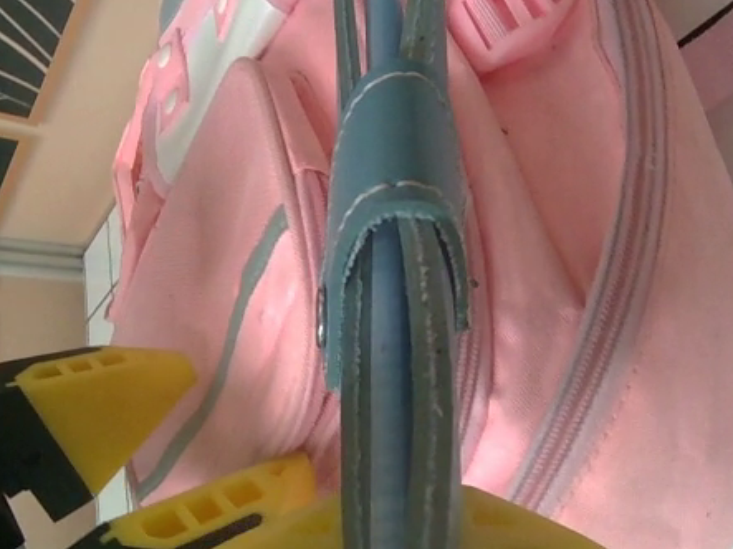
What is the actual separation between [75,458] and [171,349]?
0.184ft

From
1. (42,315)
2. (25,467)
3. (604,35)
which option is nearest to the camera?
(604,35)

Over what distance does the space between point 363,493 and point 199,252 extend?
21.3cm

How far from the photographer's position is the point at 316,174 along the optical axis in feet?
0.68

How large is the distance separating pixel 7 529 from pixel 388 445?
0.16 m

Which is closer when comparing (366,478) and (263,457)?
(366,478)

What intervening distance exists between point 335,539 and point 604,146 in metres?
0.15

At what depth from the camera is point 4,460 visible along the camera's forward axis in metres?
0.22

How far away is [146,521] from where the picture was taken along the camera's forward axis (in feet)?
0.56

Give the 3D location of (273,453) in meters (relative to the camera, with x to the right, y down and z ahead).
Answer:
(-0.029, 0.057, 0.206)

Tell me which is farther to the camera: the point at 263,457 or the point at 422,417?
the point at 263,457

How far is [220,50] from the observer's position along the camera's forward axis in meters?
0.28

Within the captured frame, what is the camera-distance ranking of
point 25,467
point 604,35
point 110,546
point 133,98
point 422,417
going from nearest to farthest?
point 422,417, point 110,546, point 604,35, point 25,467, point 133,98

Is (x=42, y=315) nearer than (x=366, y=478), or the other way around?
(x=366, y=478)

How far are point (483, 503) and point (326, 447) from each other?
0.12 meters

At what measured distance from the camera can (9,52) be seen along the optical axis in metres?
0.62

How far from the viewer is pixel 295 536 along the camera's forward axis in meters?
0.08

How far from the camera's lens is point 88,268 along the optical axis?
873mm

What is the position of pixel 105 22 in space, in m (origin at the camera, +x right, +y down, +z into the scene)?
(-0.238, -0.230, 0.604)

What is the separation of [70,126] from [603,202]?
2.220 ft

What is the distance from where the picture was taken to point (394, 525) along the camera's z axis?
65 millimetres

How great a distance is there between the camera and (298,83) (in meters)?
0.23

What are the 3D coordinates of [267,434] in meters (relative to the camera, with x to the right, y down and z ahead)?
(-0.032, 0.052, 0.211)
